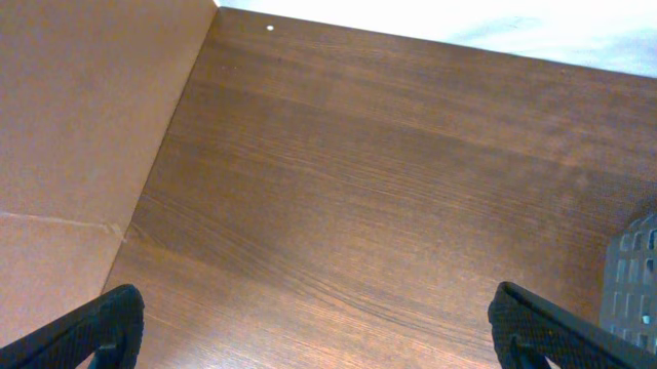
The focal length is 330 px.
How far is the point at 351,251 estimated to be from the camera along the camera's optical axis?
463 mm

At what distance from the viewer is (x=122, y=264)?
51.1 cm

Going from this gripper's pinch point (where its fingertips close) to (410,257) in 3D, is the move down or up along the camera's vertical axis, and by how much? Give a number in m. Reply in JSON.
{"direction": "down", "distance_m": 0.064}

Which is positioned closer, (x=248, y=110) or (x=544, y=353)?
(x=544, y=353)

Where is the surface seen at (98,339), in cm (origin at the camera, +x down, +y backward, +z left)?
(3.2, -6.8, 4.7)

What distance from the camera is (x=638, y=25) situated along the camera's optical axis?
1.272 ft

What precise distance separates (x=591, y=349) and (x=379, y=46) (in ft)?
1.741

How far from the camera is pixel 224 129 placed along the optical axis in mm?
537

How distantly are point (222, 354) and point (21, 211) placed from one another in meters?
0.296

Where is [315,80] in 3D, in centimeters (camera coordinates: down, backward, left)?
(-16.8, -53.3, 2.2)

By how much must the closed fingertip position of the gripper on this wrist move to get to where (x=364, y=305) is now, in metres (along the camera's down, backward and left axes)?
(0.127, -0.349, -0.049)

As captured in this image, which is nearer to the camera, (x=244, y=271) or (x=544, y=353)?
(x=544, y=353)

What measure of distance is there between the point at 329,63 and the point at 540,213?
37.9cm

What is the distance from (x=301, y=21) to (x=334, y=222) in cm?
34.8

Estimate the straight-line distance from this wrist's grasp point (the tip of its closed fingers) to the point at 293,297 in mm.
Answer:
388

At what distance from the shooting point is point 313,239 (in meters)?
0.475

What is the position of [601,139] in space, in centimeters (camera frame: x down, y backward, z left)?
(-6.2, -44.7, -36.9)

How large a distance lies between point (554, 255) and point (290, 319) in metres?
0.357

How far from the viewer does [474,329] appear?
1.371 ft

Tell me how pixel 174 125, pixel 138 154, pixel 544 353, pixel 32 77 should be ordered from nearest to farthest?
1. pixel 544 353
2. pixel 32 77
3. pixel 138 154
4. pixel 174 125

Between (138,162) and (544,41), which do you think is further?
(138,162)

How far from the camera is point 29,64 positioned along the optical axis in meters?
0.336

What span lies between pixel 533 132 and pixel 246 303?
46.8 centimetres

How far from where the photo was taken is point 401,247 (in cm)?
45.4

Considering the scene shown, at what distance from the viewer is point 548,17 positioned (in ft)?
1.361

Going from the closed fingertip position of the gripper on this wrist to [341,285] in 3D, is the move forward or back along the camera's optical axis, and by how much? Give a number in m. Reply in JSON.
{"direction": "forward", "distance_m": 0.359}

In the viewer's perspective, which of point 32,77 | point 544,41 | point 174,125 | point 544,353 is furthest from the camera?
point 174,125
